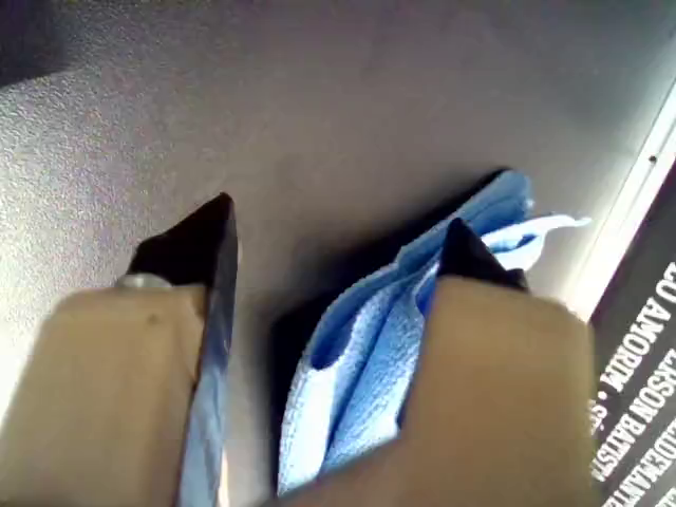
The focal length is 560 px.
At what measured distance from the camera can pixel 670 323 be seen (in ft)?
1.96

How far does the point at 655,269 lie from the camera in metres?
0.58

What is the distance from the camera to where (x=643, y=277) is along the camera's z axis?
1.947 feet

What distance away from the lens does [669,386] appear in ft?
2.07

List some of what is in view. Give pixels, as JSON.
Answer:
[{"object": "cloth", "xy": [359, 350]}]

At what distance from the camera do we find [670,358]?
0.61m
